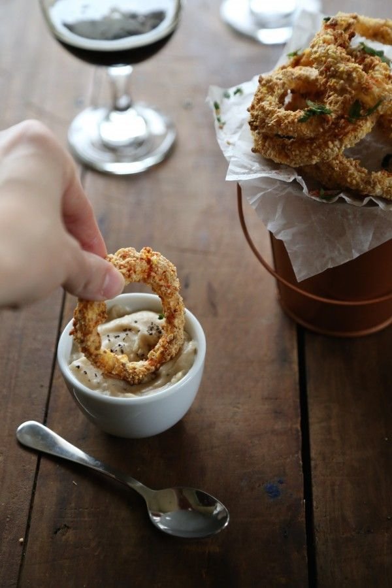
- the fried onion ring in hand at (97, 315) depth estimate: 494 millimetres
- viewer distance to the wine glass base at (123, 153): 717 millimetres
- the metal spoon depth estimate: 512 millimetres
